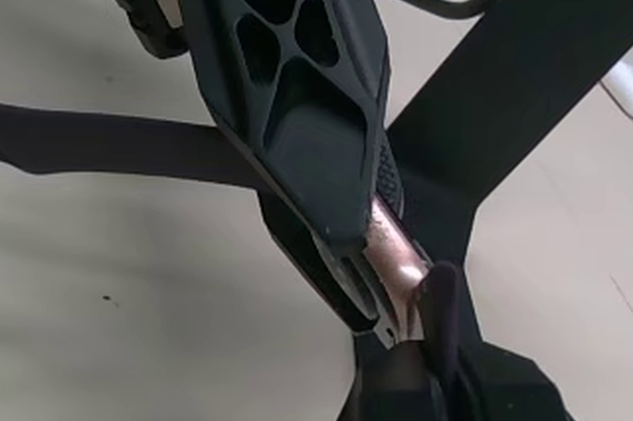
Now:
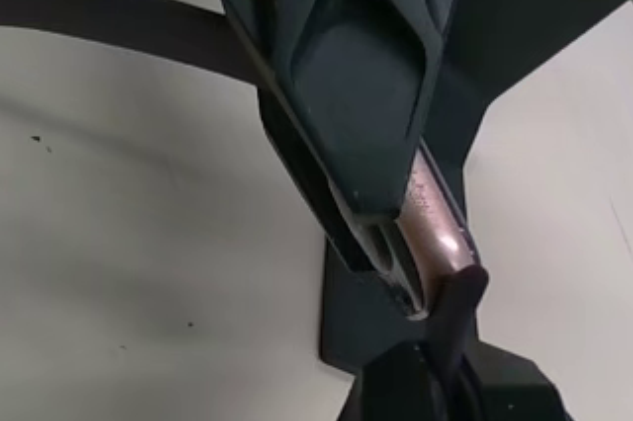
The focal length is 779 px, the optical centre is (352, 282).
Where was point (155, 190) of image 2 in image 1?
[203, 325]
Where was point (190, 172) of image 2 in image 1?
[230, 306]
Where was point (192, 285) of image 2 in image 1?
[244, 398]
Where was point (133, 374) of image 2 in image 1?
out of view
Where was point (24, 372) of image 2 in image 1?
out of view
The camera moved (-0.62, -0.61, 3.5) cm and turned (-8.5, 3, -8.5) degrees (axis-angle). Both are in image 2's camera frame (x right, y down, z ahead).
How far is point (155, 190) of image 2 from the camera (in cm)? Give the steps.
Match in image 1: (203, 325)
Lens distortion: small
Corrected for the turn = (203, 325) rotated by (8.5, -3, 8.5) degrees = (163, 183)
Shift in x = 163 - 155 = 8 px, too small to triangulate
Depth ≈ 17.8 cm
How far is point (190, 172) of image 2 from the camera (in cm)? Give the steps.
Match in image 1: (230, 306)
Lens distortion: small
Corrected for the turn = (230, 306) rotated by (8.5, -3, 8.5) degrees = (193, 168)
Shift in y = 168 - 172 = -4 px, too small to triangulate
Depth ≈ 18.7 cm
